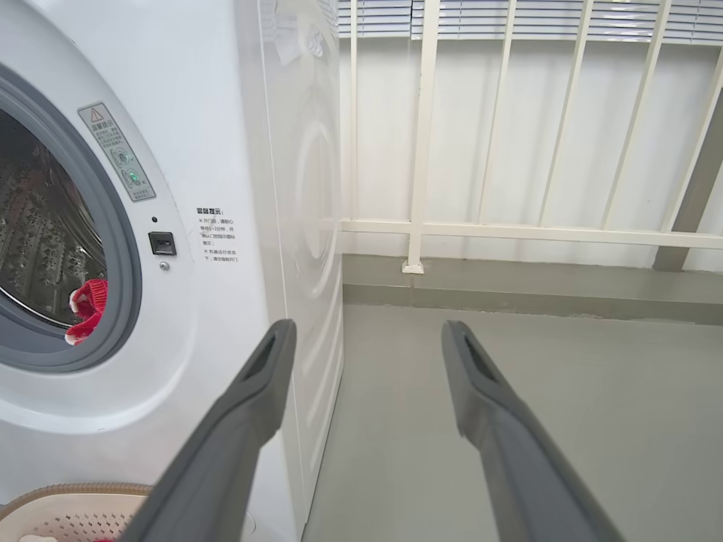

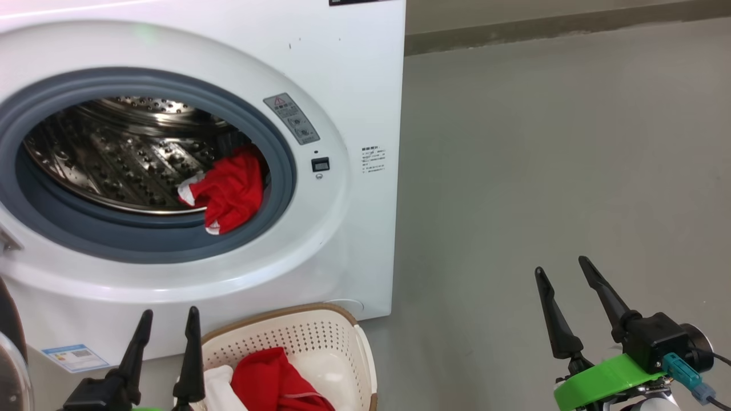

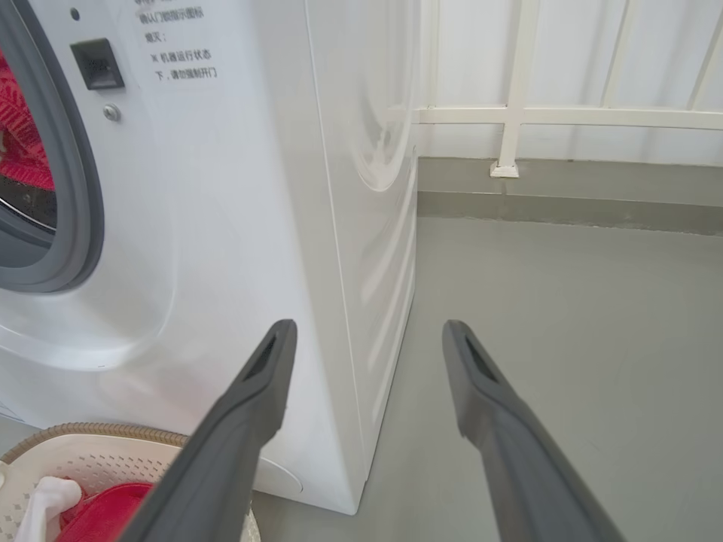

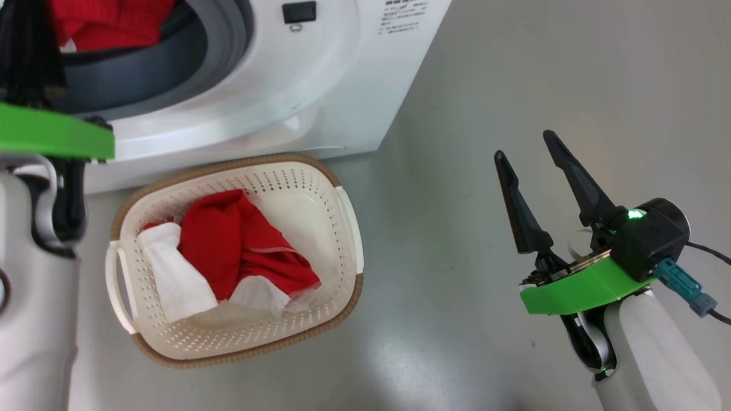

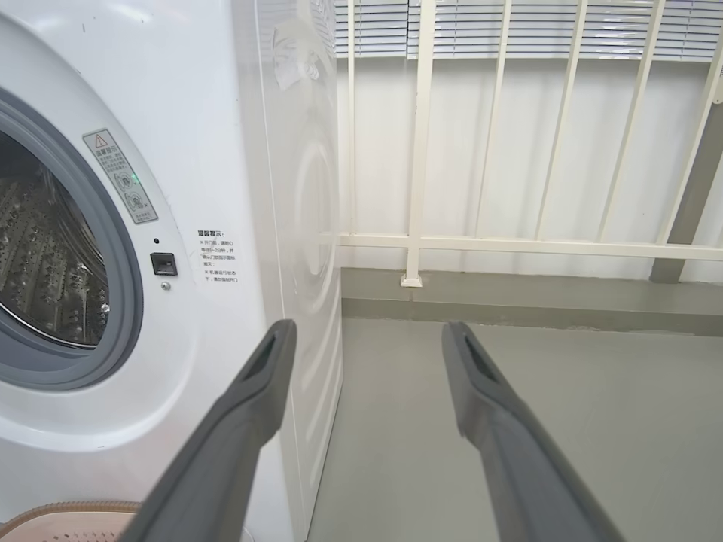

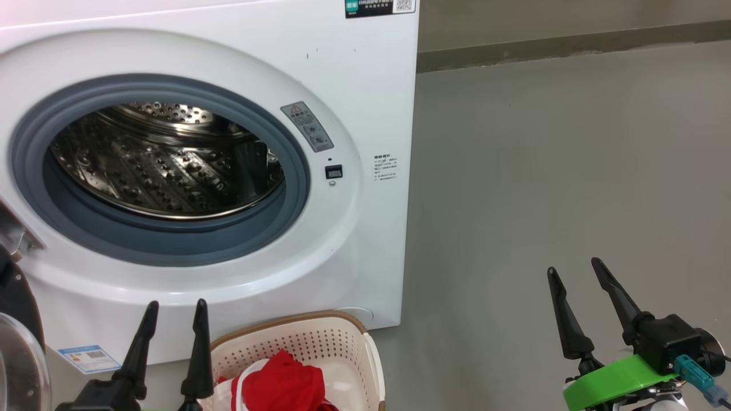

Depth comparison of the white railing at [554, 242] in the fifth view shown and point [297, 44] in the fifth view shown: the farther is the white railing at [554, 242] in the fifth view shown.
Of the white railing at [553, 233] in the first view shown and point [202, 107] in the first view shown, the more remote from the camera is the white railing at [553, 233] in the first view shown.
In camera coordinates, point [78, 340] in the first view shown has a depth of 16.6 inches.
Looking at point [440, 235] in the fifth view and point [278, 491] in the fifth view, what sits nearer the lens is point [278, 491] in the fifth view.
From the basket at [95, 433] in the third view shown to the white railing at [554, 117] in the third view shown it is 40.3 inches.
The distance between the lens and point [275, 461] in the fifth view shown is 15.9 inches.
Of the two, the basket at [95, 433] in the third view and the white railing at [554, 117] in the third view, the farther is the white railing.
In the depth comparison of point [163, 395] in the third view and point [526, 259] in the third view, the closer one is point [163, 395] in the third view.
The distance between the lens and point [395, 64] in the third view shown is 13.6 inches.
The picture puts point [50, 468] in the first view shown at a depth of 18.6 inches.
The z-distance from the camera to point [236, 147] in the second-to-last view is 11.0 inches.
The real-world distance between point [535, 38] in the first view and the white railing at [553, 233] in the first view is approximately 21.5 inches.
